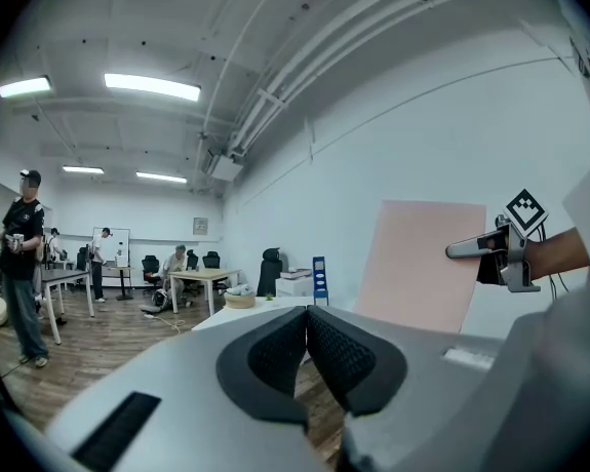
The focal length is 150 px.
the depth at the surface at column 269, row 191?
around 2.44 metres
the depth at the surface at column 306, row 276?
around 1.57 metres
the depth at the surface at column 292, row 190?
around 1.91 metres
the depth at the surface at column 264, row 289?
around 1.96 metres
the depth at the surface at column 225, row 272?
around 2.93 metres
the depth at the surface at column 197, row 180?
around 4.31 metres
How far away from the viewer does the surface at column 360, row 92 sit?
around 1.06 metres
